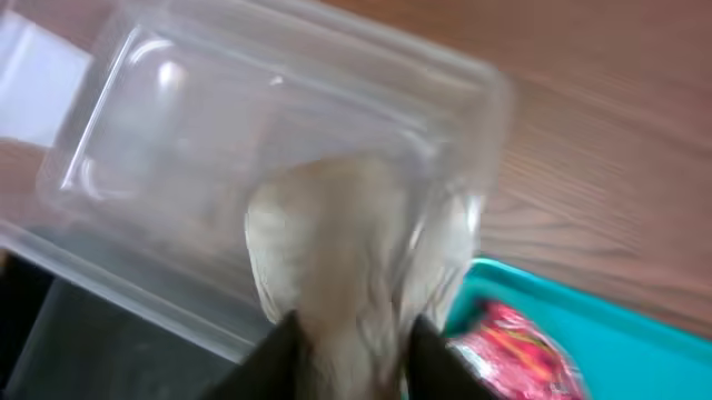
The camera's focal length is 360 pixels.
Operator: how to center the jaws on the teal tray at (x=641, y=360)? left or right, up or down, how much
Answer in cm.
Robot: About 19.9 centimetres right and 13.8 centimetres down.
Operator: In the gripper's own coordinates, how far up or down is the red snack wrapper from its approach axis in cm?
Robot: Approximately 13.2 centimetres down.
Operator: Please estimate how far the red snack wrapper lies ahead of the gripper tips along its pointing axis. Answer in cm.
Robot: Roughly 9.9 centimetres.
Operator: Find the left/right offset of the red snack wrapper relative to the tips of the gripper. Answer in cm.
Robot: About 10.9 centimetres right, I think.
